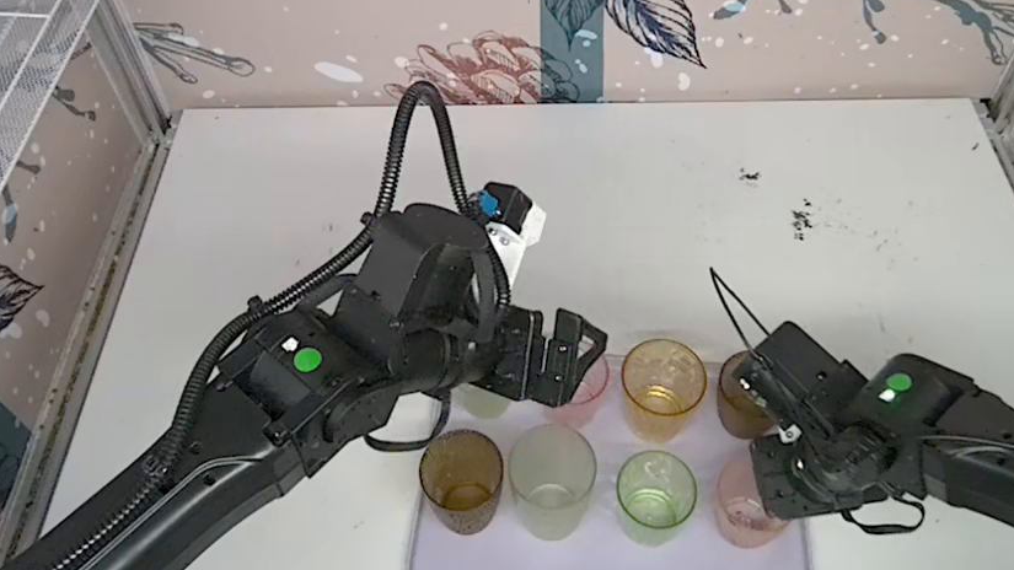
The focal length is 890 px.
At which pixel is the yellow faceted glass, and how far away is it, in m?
(659, 385), 0.941 m
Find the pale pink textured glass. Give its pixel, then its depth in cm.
(745, 519), 86.5 cm
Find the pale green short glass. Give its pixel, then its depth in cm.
(479, 402), 93.9 cm
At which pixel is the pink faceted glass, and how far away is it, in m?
(600, 380), 0.881 m
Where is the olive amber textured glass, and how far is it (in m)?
(462, 476), 0.854 m
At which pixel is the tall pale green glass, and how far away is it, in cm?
(551, 466), 81.6 cm
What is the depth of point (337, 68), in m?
1.217
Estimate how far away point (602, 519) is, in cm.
87.4
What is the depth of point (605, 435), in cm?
92.9
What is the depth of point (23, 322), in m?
0.983
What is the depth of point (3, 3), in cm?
89.3
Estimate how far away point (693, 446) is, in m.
0.919
